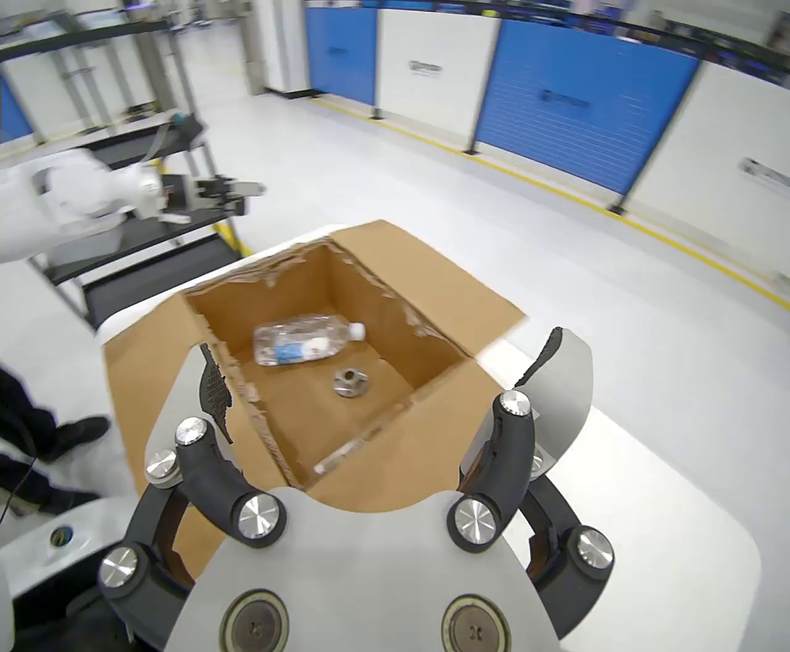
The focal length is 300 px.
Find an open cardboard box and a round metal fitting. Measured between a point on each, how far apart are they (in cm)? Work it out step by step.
Open cardboard box: pixel (433, 271), depth ≈ 43.9 cm
Round metal fitting: pixel (351, 380), depth ≈ 47.2 cm
Offset across the image ≈ 20.6 cm
Depth offset = 47.2 - 43.9 = 3.3 cm
Total distance = sqrt(offset across the image^2 + depth offset^2) = sqrt(20.6^2 + 3.3^2) = 20.9 cm
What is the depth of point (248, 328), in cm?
48.1
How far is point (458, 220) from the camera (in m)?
2.07
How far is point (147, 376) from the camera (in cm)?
32.8
